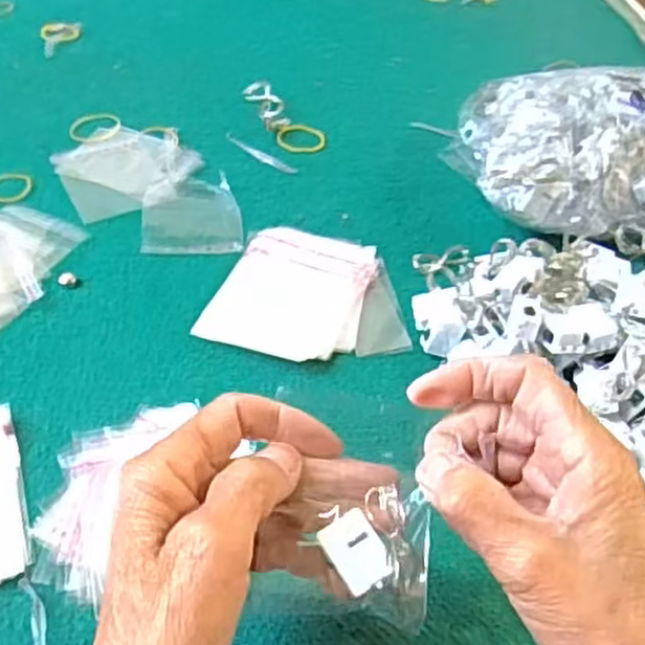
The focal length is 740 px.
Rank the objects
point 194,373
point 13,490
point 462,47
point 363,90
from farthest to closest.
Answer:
point 462,47 > point 363,90 > point 194,373 > point 13,490

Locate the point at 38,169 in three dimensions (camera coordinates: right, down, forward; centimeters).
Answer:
(-20.6, -11.1, 53.8)

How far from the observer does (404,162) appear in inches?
22.94

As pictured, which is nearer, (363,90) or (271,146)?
(271,146)

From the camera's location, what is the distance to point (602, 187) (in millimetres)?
488

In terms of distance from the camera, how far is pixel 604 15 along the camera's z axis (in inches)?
31.91

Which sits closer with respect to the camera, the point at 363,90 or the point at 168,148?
the point at 168,148

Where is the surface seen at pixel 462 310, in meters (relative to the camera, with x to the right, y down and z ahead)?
(0.080, -0.007, 0.428)

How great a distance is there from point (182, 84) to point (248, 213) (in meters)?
0.187

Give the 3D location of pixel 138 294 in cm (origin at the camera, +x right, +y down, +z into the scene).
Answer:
(-11.3, -1.7, 45.5)

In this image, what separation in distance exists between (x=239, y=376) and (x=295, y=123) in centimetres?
27.1

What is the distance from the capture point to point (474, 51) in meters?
0.737

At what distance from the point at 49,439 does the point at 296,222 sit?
22.5 centimetres

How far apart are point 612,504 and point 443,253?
283 millimetres

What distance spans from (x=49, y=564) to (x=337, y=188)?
1.098ft

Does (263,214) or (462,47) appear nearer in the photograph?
(263,214)

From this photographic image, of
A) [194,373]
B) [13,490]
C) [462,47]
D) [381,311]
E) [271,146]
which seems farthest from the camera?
[462,47]

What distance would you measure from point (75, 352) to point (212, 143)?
22.5 cm

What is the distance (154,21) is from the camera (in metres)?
0.722

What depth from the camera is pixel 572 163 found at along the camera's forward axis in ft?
1.598

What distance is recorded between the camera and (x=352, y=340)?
1.431 feet

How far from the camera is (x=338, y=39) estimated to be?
722 mm

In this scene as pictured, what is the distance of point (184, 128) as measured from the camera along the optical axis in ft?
1.927
